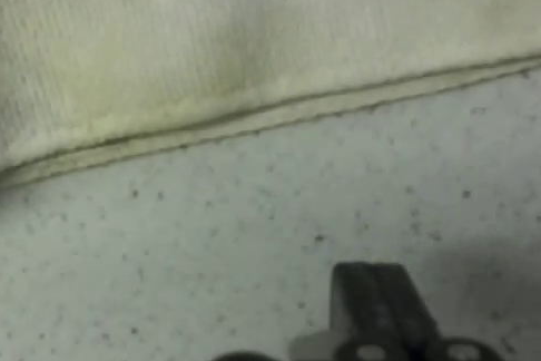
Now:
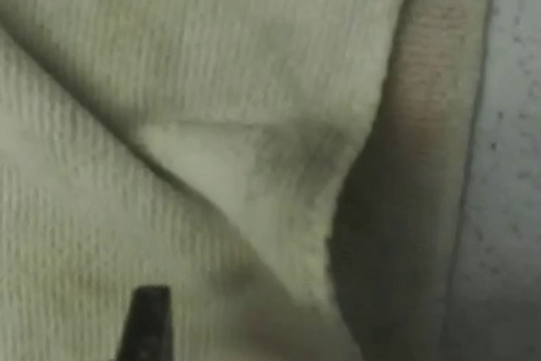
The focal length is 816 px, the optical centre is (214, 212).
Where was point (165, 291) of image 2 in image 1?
on the gripper
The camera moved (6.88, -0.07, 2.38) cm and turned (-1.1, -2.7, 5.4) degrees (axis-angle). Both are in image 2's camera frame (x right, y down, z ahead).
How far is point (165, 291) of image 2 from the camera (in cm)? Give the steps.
Same point in image 1: it moves with the camera, so can't triangulate
Depth by eye ≈ 15.5 cm
